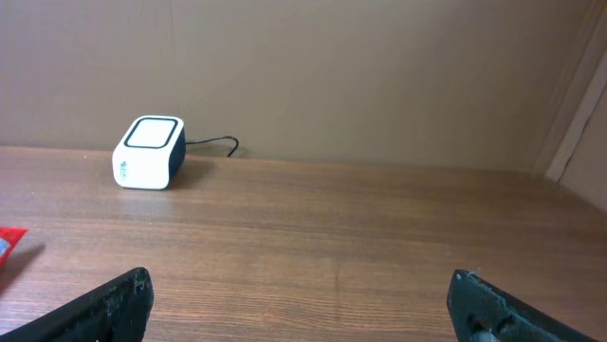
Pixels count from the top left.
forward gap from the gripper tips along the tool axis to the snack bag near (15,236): 8.1 in.
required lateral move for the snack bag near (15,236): Left.
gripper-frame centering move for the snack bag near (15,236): 12.6 in left; 5.4 in down.
